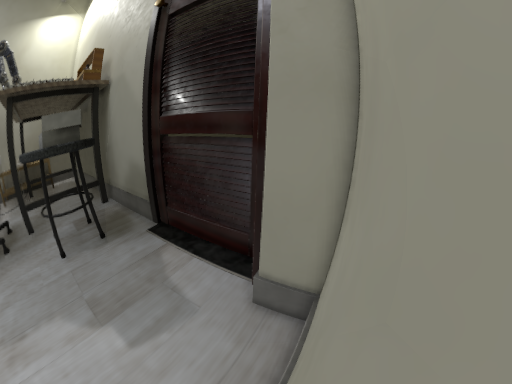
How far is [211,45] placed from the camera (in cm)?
47.6

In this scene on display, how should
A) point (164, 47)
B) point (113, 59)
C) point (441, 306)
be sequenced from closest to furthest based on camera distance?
1. point (441, 306)
2. point (164, 47)
3. point (113, 59)

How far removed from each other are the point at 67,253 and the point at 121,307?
0.426 metres

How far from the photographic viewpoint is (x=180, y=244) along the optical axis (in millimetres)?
669

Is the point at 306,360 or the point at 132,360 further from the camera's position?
the point at 132,360

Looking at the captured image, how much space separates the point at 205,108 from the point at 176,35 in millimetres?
353

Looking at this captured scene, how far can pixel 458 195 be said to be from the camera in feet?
0.050

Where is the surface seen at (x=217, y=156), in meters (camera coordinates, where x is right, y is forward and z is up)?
(-0.117, 0.571, 0.108)

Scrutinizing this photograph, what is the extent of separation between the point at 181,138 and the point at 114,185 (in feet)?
2.377

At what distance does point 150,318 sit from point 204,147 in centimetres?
52.1

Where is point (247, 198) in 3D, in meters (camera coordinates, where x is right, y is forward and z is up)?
(-0.025, 0.565, -0.019)

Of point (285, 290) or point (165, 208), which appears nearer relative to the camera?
point (285, 290)

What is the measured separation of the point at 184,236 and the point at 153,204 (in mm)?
214

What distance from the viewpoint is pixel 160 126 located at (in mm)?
643

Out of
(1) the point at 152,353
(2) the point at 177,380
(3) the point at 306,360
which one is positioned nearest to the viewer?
(3) the point at 306,360

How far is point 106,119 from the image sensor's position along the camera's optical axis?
0.854 m

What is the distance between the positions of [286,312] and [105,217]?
973 mm

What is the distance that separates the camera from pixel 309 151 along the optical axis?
11.56 inches

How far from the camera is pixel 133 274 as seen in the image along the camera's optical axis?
0.488m

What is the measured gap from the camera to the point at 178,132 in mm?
607

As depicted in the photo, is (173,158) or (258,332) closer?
(258,332)

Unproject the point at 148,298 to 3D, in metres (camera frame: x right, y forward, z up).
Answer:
(-0.294, 0.415, -0.291)

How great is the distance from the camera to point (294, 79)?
0.878 ft
